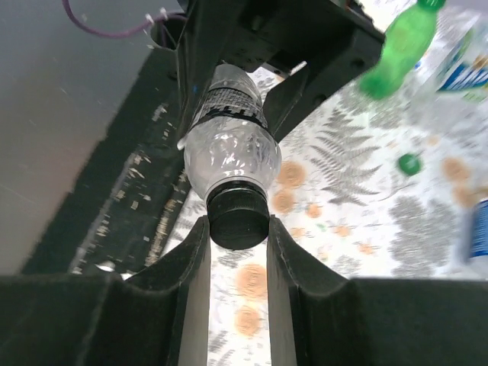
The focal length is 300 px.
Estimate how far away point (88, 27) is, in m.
0.49
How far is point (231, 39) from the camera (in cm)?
20.0
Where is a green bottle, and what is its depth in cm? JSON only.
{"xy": [410, 33], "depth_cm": 36.6}
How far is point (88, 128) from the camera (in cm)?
41.0
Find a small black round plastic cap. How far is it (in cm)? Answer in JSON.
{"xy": [238, 211], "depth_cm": 13.3}
